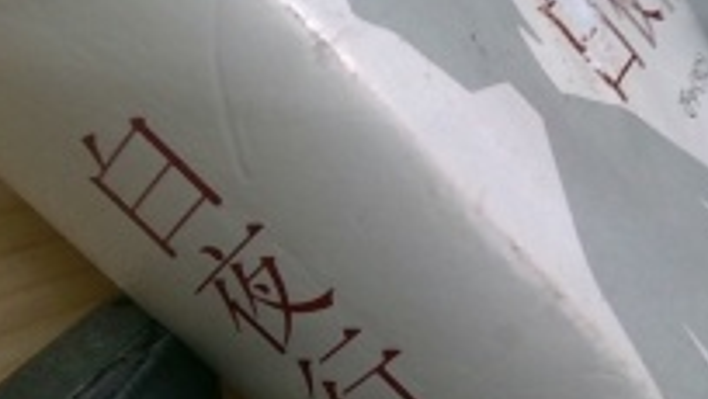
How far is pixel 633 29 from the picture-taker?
10.5 centimetres

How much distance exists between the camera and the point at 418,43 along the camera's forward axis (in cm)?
6.9

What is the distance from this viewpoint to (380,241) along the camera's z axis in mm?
63

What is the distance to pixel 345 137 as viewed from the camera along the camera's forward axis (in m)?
0.062

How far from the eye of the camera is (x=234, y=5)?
0.200 feet

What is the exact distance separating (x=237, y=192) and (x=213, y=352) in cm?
1.9

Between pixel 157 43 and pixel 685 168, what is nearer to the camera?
pixel 157 43

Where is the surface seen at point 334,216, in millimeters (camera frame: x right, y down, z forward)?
(-1, 2, 63)

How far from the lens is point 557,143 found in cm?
7.6

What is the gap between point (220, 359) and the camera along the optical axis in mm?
76

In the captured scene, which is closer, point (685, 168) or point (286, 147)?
point (286, 147)

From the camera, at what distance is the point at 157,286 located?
0.073 meters

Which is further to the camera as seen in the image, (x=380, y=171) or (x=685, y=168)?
(x=685, y=168)

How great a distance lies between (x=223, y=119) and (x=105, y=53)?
10 millimetres

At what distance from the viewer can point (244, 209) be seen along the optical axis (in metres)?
0.065

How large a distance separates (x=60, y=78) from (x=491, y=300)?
4.0 centimetres

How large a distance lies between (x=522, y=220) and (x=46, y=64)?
0.041 metres

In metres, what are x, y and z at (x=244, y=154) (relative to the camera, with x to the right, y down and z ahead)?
(-0.009, -0.003, 0.063)

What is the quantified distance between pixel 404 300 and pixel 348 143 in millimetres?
14

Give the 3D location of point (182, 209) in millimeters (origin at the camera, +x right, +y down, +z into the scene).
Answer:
(-14, 1, 67)
